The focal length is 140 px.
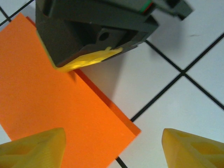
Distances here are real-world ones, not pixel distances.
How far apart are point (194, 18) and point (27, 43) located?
0.633ft

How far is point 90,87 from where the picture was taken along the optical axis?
0.14 metres

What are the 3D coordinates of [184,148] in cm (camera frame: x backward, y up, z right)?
(-6.7, -3.1, 3.6)

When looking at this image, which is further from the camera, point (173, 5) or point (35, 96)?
point (35, 96)

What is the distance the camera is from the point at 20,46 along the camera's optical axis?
166mm

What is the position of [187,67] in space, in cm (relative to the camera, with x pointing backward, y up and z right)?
(-13.5, 1.7, 7.5)

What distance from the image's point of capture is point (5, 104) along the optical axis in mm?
149

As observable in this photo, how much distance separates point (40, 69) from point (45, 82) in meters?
0.02

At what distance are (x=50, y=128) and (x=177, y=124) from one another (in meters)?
0.12

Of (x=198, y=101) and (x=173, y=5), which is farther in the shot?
(x=198, y=101)

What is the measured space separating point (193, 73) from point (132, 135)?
83mm

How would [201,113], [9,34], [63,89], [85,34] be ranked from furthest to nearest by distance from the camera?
[9,34]
[63,89]
[201,113]
[85,34]

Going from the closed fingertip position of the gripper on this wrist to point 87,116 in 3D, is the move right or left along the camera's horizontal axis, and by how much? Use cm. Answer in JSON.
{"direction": "left", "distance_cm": 2.5}

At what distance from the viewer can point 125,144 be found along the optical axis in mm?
124

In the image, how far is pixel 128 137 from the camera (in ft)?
0.41

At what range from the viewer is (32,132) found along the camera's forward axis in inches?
5.42

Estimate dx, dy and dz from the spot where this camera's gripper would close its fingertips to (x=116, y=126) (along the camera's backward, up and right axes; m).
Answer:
(-0.035, -0.005, 0.004)

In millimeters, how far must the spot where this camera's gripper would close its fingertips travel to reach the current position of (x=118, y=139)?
36

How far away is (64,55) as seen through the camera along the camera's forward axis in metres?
0.08

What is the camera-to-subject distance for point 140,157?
0.12 m

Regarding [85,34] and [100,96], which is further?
[100,96]

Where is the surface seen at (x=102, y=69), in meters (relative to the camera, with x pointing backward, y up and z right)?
(-0.146, 0.016, -0.009)

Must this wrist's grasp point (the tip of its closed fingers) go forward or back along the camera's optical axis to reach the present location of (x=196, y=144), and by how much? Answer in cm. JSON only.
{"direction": "back", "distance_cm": 2.2}

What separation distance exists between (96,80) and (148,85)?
52mm

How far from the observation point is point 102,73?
5.70 inches

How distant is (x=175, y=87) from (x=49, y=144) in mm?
115

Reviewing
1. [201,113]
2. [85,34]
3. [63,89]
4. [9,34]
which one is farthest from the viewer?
[9,34]
